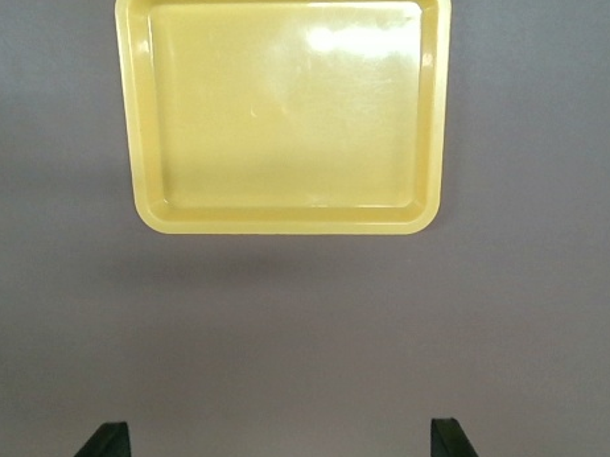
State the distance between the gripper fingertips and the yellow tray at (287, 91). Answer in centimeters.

44.3

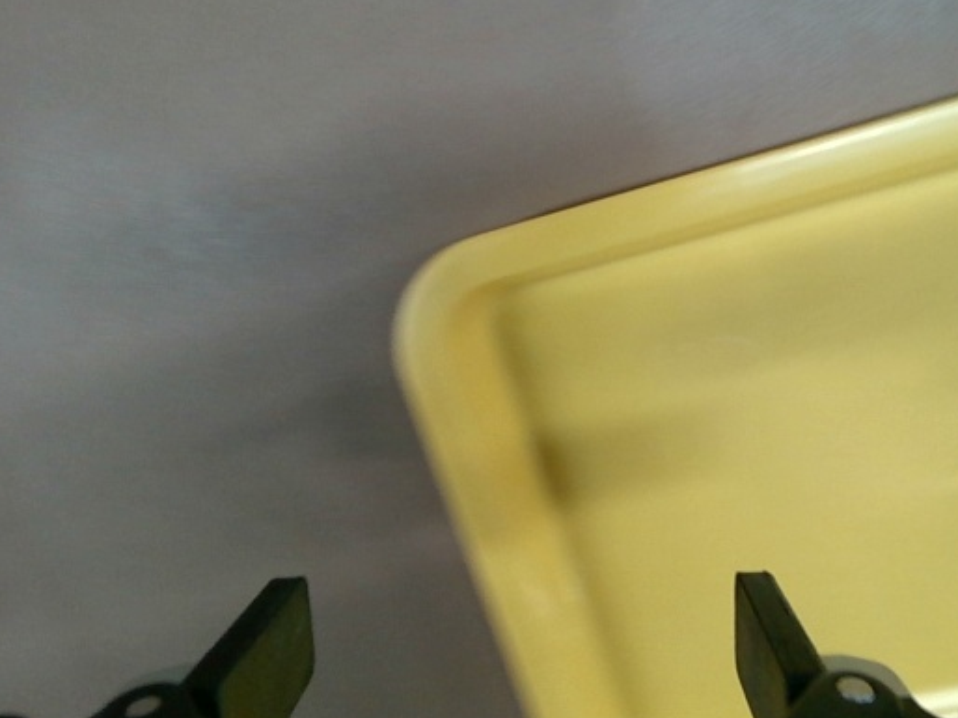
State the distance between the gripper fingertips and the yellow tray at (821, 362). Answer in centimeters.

13.3

